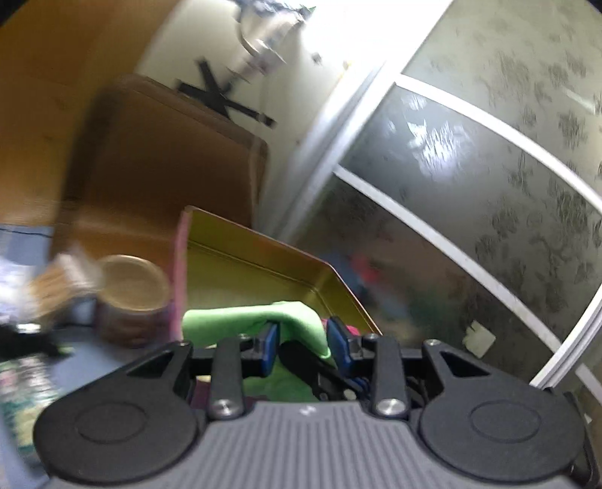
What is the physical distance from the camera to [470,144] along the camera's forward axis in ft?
1.50

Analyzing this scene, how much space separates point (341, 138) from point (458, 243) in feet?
1.16

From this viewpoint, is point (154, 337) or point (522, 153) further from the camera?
point (522, 153)

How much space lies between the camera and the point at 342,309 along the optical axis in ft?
1.61

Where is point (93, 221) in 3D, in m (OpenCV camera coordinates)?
(-0.325, -0.049, 0.320)

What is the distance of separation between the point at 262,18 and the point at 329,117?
0.30 metres

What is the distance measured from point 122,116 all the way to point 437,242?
575 millimetres

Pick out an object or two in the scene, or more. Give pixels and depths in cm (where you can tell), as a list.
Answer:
- blue desk [81,361]
- round lidded can [131,301]: 21.5 cm
- pink-walled tin box [263,271]: 50.6 cm

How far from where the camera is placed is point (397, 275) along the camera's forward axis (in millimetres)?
538

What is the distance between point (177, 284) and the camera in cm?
24.9

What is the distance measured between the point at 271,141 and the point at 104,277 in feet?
1.46

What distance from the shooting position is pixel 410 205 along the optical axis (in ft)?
1.72

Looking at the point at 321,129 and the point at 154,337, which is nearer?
the point at 154,337

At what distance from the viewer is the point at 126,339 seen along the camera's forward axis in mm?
208

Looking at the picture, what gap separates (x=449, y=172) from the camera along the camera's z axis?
482mm

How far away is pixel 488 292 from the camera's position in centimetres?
43.4

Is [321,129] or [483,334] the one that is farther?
[321,129]

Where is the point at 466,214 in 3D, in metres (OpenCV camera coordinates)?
(0.297, -0.074, 0.463)
